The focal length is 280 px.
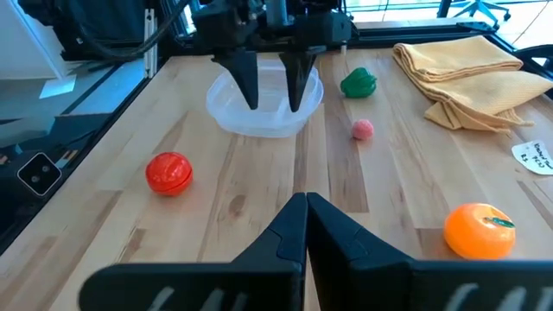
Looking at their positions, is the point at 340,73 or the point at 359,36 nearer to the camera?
the point at 340,73

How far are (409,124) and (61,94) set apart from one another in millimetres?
2812

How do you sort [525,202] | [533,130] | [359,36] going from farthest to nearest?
[359,36]
[533,130]
[525,202]

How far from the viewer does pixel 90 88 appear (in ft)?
7.734

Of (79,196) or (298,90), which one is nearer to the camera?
(298,90)

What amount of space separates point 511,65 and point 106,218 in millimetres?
685

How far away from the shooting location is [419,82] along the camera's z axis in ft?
1.637

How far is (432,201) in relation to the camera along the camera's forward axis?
12.55 inches

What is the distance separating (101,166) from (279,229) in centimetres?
41.2

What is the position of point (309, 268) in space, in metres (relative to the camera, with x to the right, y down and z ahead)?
(0.029, 0.109, 0.270)

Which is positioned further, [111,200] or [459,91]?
[459,91]

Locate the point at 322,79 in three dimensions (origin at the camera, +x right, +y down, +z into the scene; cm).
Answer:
(8.5, -15.0, 54.6)

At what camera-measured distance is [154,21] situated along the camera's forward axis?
60.7 centimetres

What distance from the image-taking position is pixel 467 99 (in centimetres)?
42.5

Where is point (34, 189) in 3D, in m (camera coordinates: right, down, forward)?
(-0.301, 0.041, 0.337)

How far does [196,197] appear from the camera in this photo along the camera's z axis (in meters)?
0.344

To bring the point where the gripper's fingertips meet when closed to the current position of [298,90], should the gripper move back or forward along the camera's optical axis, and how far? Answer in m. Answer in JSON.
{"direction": "forward", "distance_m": 0.195}

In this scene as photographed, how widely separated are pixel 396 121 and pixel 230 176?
0.268 metres

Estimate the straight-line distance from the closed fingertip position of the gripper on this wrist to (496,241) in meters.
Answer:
0.224

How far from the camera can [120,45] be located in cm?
70.0

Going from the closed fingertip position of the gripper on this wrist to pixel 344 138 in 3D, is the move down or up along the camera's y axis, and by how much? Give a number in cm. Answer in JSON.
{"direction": "up", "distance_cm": 4.5}

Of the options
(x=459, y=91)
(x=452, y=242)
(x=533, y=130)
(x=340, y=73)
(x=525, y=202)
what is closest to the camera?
(x=452, y=242)

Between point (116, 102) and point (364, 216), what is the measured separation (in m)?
0.495

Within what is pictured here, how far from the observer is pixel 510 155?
363 mm

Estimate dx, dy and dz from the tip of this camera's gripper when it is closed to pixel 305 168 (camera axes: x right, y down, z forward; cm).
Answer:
(2.4, -0.3, 26.2)

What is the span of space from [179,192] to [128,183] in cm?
8.3

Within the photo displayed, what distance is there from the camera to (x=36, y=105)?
86.48 inches
